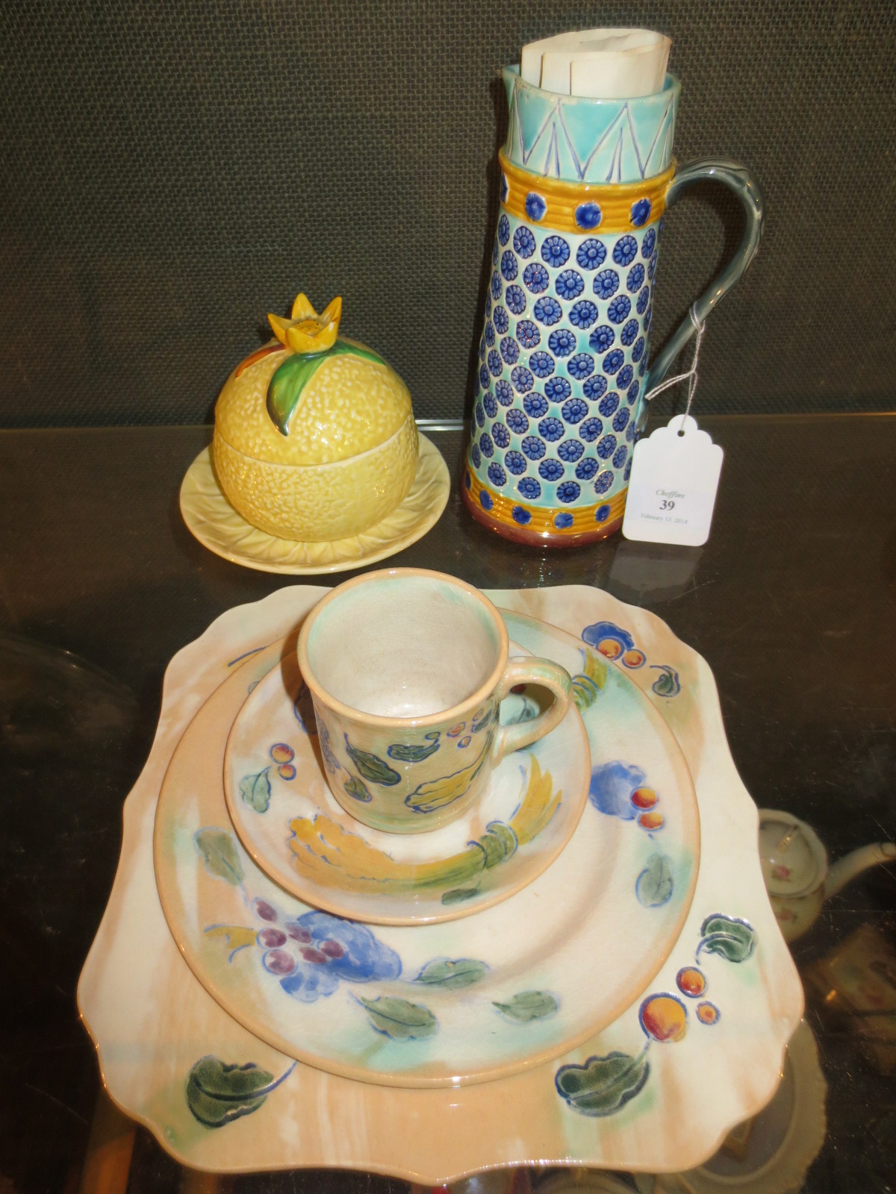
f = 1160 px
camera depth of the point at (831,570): 0.532 m
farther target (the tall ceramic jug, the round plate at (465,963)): the tall ceramic jug
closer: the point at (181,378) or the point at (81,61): the point at (81,61)
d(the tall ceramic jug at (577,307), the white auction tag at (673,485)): 0.107 m
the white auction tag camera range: 0.522 m
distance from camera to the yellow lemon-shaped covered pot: 0.474 m
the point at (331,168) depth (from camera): 0.525 m
